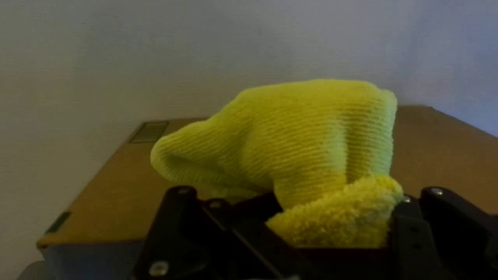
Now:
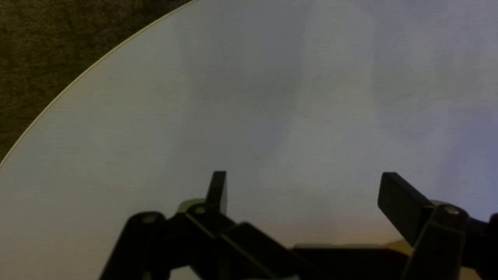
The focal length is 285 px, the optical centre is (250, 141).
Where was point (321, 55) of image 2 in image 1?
out of view
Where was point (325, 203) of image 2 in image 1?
[285, 47]
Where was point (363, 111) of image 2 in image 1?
out of view
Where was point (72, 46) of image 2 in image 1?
out of view
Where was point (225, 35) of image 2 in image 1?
out of view
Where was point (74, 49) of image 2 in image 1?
out of view
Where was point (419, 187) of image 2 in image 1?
[382, 49]
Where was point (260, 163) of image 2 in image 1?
out of view
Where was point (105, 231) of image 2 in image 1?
[67, 29]
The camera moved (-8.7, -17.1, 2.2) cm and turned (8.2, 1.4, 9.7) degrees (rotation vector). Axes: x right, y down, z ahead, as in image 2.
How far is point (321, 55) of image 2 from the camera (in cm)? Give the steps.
In image 1: out of view, so can't triangulate
Depth ≈ 34.9 cm
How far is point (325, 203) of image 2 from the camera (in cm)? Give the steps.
In image 1: (285, 47)
Lens distortion: small
Corrected for the turn = (285, 47) rotated by (-8.2, -1.4, -9.7) degrees = (264, 87)
Disparity in y = 87 − 203 = -116 px
Pixels from centre = 87 − 141 = -54 px
Depth = (focal length × move down − pixels from centre × move ahead) / disparity = (285 × (-17.1) − (-54) × 2.2) / (-116) = (-4873.5 − (-118.8)) / (-116) = -4754.7 / (-116) = 41.0 cm
